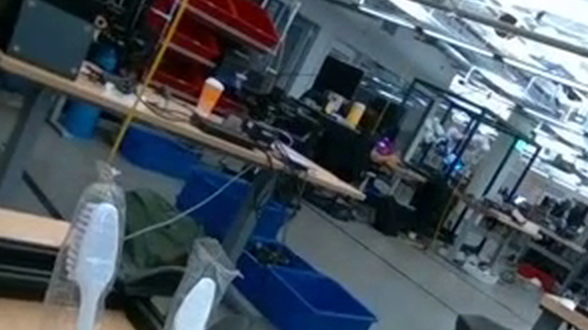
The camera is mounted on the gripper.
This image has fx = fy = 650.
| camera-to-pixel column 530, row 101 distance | 5.53m |
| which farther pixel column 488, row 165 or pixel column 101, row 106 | pixel column 488, row 165 |
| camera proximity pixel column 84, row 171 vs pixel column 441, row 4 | pixel column 84, row 171 |
